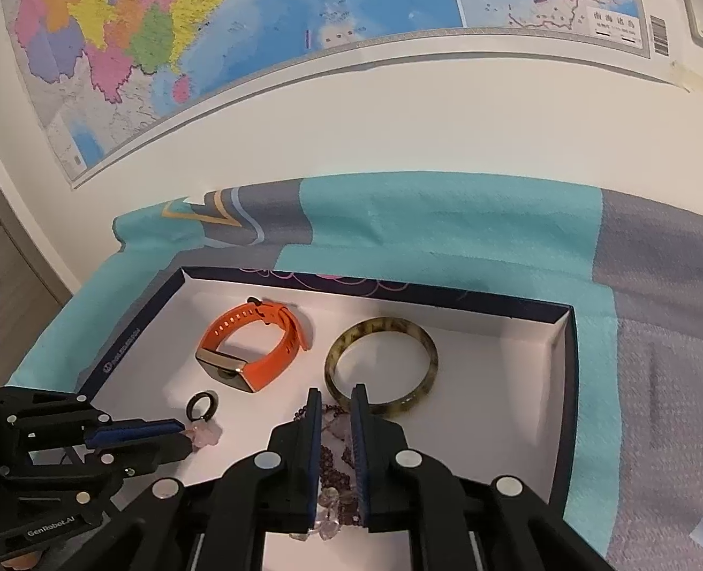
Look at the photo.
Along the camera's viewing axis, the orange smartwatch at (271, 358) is 7 in out.
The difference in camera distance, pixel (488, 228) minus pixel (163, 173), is -6 in.
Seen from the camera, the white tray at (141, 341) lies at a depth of 9 in.
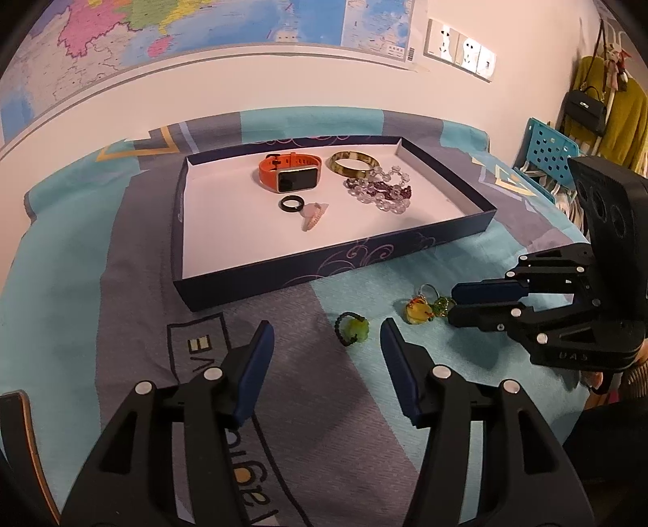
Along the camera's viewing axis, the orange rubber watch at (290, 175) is 9 in out.
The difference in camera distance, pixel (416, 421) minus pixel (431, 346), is -3 in.
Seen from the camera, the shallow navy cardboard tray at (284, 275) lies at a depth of 6 in.
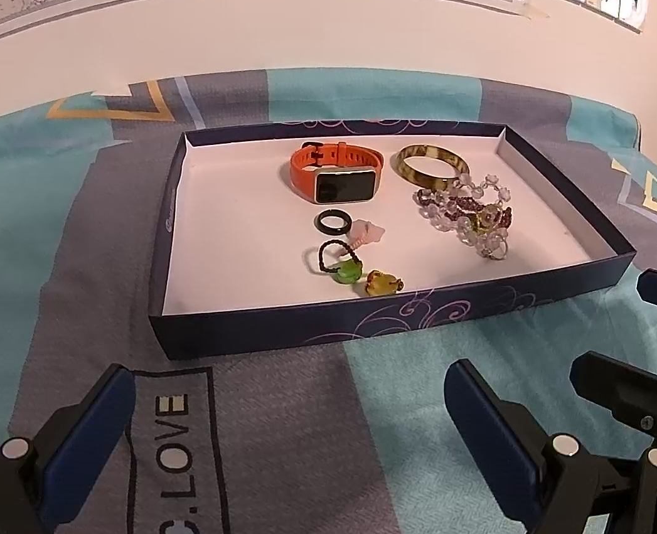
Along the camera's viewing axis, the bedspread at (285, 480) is 5 in out.
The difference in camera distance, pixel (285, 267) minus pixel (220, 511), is 4 in.
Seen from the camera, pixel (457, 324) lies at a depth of 8 in.
